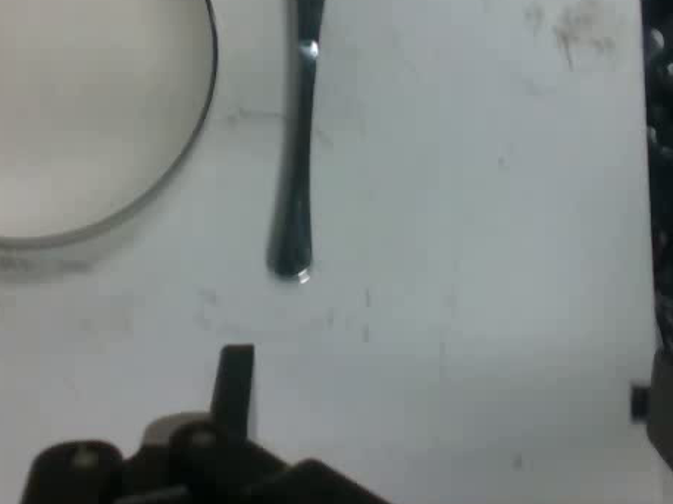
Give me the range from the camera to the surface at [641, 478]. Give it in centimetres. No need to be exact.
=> 44 cm
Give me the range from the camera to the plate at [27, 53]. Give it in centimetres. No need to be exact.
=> 43 cm
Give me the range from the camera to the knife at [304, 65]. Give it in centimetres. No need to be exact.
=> 44 cm
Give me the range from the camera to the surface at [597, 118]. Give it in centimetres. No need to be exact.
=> 45 cm
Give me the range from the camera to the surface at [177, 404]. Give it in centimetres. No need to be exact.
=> 43 cm
